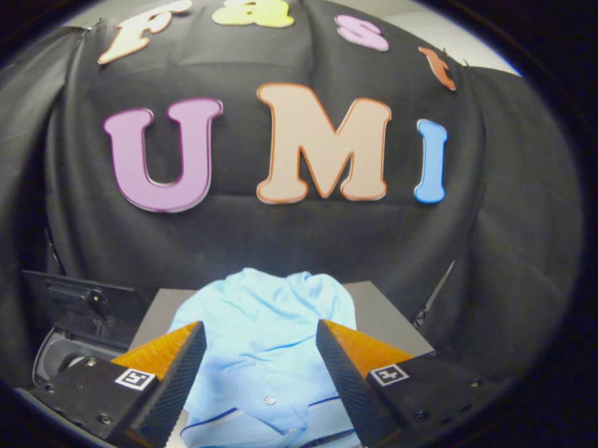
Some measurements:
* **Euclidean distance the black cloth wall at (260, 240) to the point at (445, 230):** 25.6in
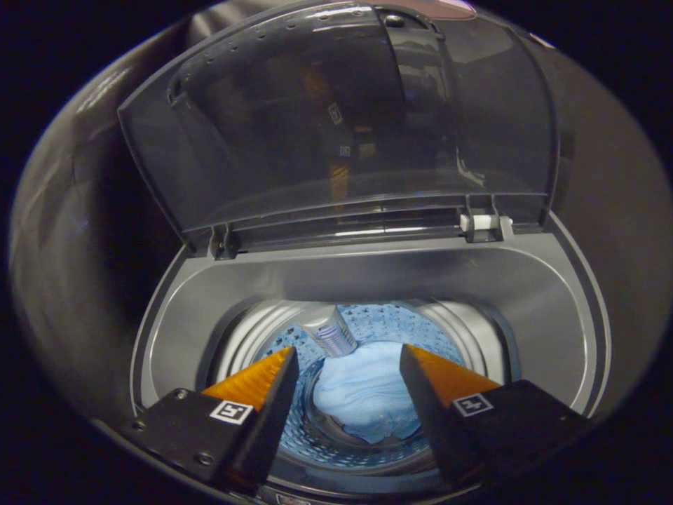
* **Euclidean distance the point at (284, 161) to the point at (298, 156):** 0.5in
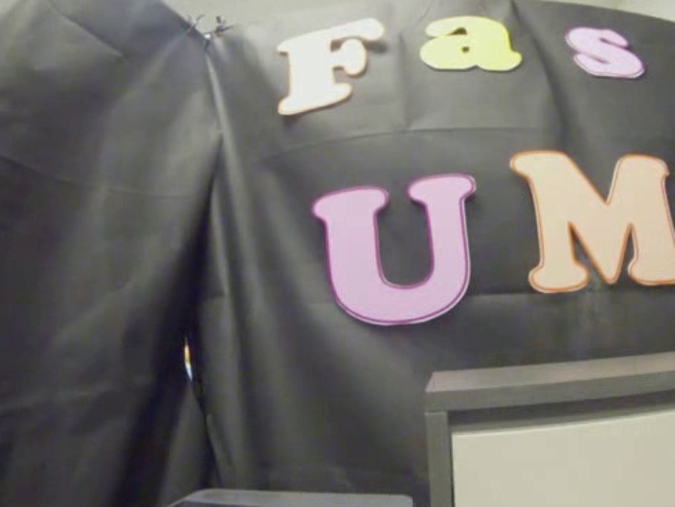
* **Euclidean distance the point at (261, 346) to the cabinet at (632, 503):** 28.2in
